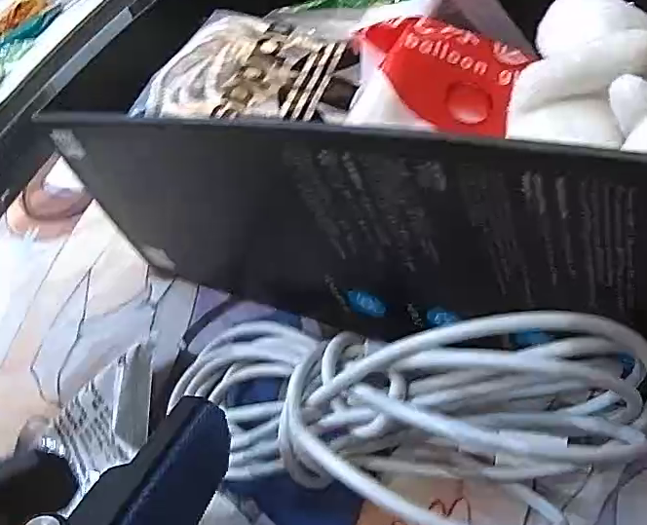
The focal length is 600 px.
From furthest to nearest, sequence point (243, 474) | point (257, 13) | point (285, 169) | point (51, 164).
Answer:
point (51, 164) → point (257, 13) → point (243, 474) → point (285, 169)

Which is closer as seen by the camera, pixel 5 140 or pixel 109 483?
pixel 109 483

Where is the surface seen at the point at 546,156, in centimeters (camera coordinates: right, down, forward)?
(3.0, -1.5, 7.7)

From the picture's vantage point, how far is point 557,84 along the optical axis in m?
0.117

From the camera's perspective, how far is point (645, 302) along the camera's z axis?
9.0 centimetres

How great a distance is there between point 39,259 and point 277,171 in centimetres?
19.0

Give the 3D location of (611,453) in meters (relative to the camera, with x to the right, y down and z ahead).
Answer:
(0.048, 0.034, 0.090)

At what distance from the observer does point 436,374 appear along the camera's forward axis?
0.105 meters

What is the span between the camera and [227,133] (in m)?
0.114

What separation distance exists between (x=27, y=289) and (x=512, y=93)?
0.221m

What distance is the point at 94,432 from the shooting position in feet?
0.556

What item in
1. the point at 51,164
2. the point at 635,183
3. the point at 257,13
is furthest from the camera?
the point at 51,164

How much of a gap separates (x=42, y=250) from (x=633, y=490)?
25.6 cm

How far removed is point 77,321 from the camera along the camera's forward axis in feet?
0.715

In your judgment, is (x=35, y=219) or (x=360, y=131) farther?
(x=35, y=219)

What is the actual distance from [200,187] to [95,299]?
0.353 feet

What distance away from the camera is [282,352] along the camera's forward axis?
158mm

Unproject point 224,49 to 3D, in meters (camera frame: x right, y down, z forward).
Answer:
(-0.032, -0.063, 0.172)

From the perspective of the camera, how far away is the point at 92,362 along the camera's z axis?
0.200m

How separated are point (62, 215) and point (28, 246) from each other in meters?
0.024

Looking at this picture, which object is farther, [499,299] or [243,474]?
[243,474]

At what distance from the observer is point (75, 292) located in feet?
0.754

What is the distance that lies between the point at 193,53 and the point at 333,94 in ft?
0.153
